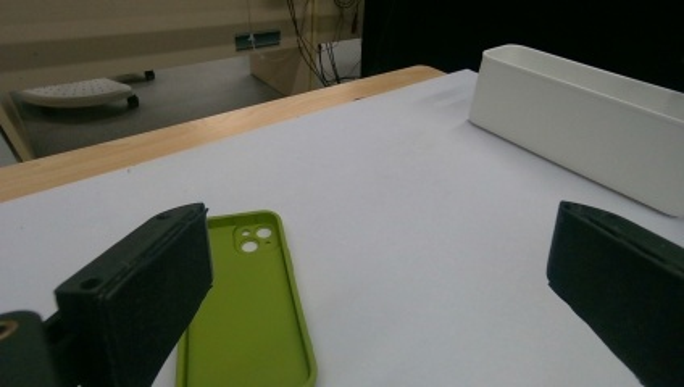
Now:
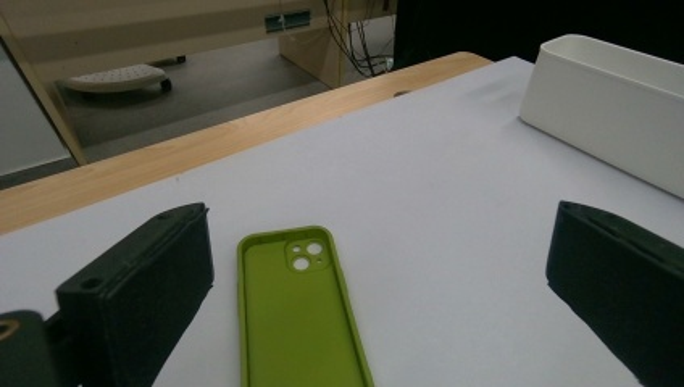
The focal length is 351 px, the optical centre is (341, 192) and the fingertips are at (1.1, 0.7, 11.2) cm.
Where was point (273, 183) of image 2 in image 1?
[227, 174]
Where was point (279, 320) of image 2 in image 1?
[224, 298]
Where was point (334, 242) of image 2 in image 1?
[283, 226]
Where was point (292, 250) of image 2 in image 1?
[241, 234]
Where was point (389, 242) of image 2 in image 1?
[339, 228]
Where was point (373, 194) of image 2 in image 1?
[325, 185]
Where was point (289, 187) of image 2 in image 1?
[242, 178]
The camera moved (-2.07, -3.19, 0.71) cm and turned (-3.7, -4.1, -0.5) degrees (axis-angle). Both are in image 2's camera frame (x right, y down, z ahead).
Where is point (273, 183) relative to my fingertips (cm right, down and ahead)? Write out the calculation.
In image 1: (227, 174)
Lens distortion: small
With the camera's turn undone = (227, 174) rotated by (3.7, 4.1, 0.5) degrees = (254, 151)
Disparity in y = 151 − 183 = -32 px
Pixels from centre = 151 − 192 = -41 px
Depth = (focal length × move down − pixels from centre × move ahead) ÷ disparity = (351 × (-3.19) − (-41) × 0.71) ÷ (-32) = (-1119.69 − (-29.11)) ÷ (-32) = -1090.58 ÷ (-32) = 34.1 cm
Right of the camera = (x − centre x) × depth ÷ focal length = (273 − 341) × 34.1 ÷ 351 = -6.6 cm
Down from the camera = (y − centre y) × depth ÷ focal length = (183 − 192) × 34.1 ÷ 351 = -0.9 cm
Offset = (right, down, depth) − fingertips = (-6.6, -0.9, 34.1) − (1.1, 0.7, 11.2) = (-7.7, -1.6, 22.9) cm
Would closing now pinch that exact spot? no
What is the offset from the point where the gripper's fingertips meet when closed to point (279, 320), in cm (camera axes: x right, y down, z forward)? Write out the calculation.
In image 1: (224, 298)
Lens distortion: small
With the camera's turn undone = (224, 298) rotated by (3.7, 4.1, 0.5) degrees = (252, 271)
Disparity in y = 271 − 320 = -49 px
Pixels from centre = 271 − 192 = 79 px
Depth = (focal length × move down − pixels from centre × move ahead) ÷ disparity = (351 × (-3.19) − 79 × 0.71) ÷ (-49) = (-1119.69 − 56.09) ÷ (-49) = -1175.78 ÷ (-49) = 24.0 cm
Right of the camera = (x − centre x) × depth ÷ focal length = (279 − 341) × 24.0 ÷ 351 = -4.2 cm
Down from the camera = (y − centre y) × depth ÷ focal length = (320 − 192) × 24.0 ÷ 351 = 8.8 cm
Offset = (right, down, depth) − fingertips = (-4.2, 8.8, 24.0) − (1.1, 0.7, 11.2) = (-5.3, 8.1, 12.8) cm
Would closing now pinch that exact spot? no
